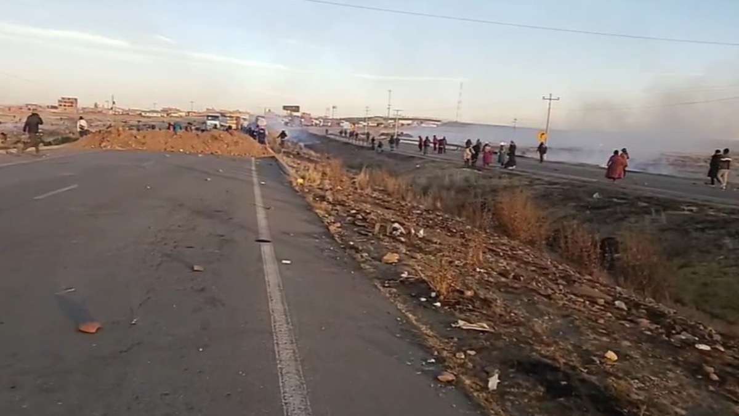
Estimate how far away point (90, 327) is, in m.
5.508
